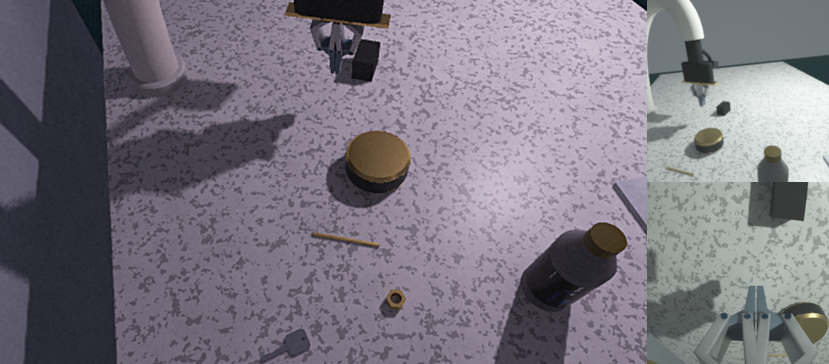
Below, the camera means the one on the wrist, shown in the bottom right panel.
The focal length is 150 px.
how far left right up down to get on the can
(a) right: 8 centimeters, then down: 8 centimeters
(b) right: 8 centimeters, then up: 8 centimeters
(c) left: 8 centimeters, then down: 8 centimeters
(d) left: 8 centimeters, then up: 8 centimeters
a

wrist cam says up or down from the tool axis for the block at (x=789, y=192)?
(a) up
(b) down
a

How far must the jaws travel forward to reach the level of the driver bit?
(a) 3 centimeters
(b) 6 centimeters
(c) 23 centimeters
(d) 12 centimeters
b

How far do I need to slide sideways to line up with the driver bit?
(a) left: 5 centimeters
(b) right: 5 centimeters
b

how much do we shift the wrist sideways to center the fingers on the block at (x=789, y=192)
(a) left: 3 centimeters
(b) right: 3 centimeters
b

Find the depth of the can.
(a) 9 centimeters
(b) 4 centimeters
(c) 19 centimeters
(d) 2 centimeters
c

